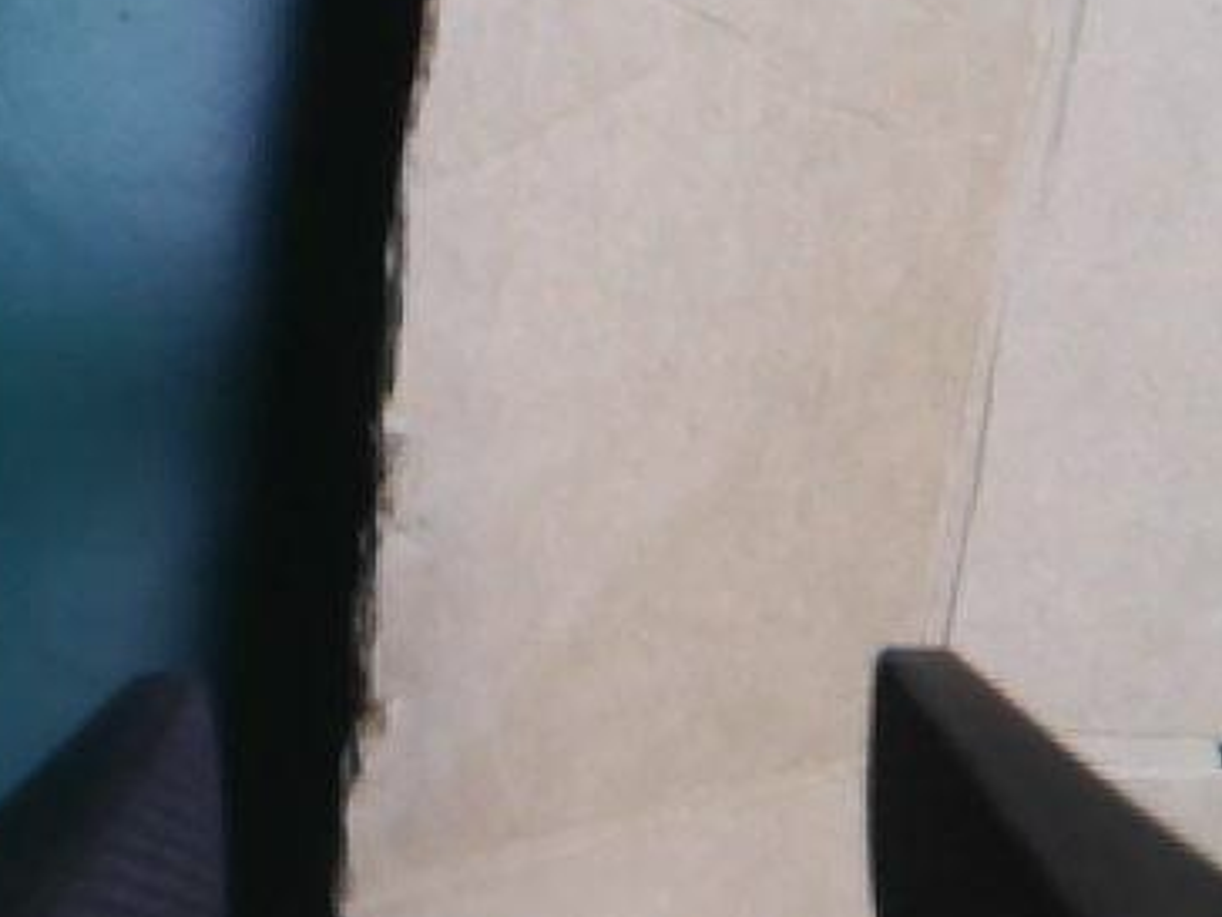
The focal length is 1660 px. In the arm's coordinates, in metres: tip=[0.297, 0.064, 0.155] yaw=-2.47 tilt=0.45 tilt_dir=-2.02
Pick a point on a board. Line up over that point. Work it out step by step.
Board: at (743, 297)
Going straight down, the gripper lands at: (277, 528)
Gap right in the image ≈ 0.060 m
Gap up in the image ≈ 0.021 m
Image right, in the arm's axes = (cos(yaw), sin(yaw)) = (cos(-2.47), sin(-2.47)) = (-0.783, -0.622)
Image up, in the arm's axes = (-sin(yaw), cos(yaw)) = (0.622, -0.783)
Move = gap right × image right + gap up × image up = 0.060 × (-0.783, -0.622) + 0.021 × (0.622, -0.783) = (-0.034, -0.054) m
New position = tip + move = (0.297, 0.064) + (-0.034, -0.054) = (0.263, 0.010) m
Length of the move = √((-0.034)² + (-0.054)²) = 0.064 m
Lined up before the move (within 0.02 m)? 0.064 ≥ 0.02, so no
